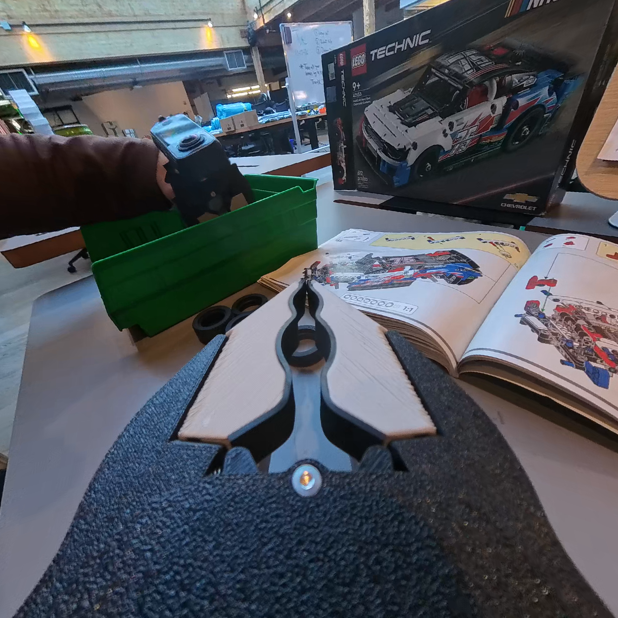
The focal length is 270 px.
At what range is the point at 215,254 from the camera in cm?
31.5

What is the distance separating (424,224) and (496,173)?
0.124 metres

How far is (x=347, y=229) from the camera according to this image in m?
0.472

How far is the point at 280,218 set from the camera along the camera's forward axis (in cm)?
35.1

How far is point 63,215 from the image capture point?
0.324m

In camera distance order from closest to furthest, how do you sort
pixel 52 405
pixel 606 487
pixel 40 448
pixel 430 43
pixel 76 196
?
pixel 606 487 → pixel 40 448 → pixel 52 405 → pixel 76 196 → pixel 430 43

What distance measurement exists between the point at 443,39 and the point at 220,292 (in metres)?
0.478

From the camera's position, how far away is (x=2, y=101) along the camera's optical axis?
4571 mm

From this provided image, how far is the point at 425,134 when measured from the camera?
0.466 meters

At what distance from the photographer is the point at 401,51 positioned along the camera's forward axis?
434 mm

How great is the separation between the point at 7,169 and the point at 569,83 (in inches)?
24.77

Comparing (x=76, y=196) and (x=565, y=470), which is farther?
(x=76, y=196)

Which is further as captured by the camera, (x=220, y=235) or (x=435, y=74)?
(x=435, y=74)

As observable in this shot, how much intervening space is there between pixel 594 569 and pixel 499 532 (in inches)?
5.49

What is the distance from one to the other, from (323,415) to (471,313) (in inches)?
7.57

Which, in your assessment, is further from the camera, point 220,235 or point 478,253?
point 220,235

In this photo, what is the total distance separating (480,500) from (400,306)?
185 millimetres

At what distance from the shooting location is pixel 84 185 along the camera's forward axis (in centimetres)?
31.5

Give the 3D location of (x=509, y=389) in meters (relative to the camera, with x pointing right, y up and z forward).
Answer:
(0.142, -0.056, 0.188)

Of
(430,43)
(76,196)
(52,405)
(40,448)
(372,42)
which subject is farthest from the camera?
(372,42)

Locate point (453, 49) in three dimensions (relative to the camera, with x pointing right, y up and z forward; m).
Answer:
(0.206, 0.368, 0.381)

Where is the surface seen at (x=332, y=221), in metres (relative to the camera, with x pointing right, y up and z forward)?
(0.046, 0.168, 0.517)

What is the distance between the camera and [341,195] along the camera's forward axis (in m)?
0.650
